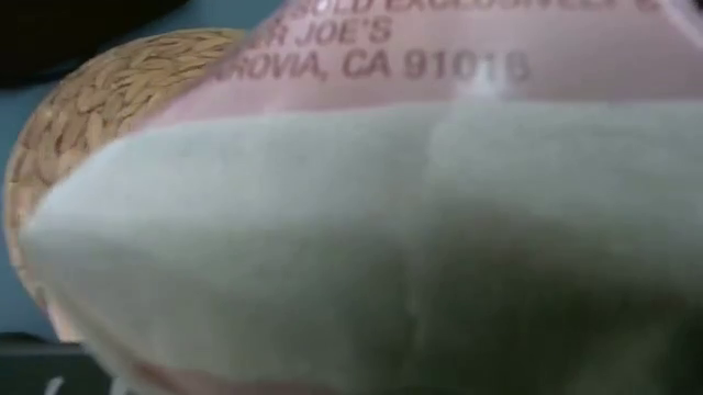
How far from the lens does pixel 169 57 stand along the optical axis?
1.191ft

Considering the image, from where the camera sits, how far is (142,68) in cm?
34.8

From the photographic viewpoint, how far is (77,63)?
33.0 cm

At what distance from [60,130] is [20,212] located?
0.250 ft

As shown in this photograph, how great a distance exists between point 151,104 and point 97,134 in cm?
5.4

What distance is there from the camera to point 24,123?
300 mm

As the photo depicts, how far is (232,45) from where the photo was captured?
395 mm

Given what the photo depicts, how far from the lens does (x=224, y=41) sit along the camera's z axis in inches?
15.52

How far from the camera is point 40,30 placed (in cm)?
28.6

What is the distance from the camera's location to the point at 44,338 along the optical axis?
0.257 meters

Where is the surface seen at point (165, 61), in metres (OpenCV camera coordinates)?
(-0.193, -0.142, 0.359)

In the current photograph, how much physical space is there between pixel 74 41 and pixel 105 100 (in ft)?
0.185

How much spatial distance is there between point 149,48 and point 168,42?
2.0 centimetres

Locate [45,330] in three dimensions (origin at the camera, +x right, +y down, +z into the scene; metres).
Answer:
(-0.228, 0.096, 0.260)

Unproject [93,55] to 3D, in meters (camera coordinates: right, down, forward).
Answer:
(-0.251, -0.140, 0.339)

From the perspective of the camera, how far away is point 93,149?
0.998ft
